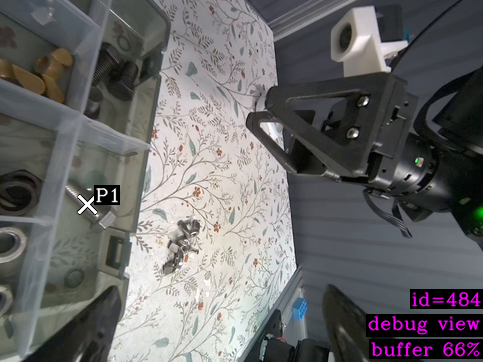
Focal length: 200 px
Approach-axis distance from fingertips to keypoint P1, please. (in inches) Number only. 3.8
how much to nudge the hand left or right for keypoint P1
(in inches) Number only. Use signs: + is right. -4.7
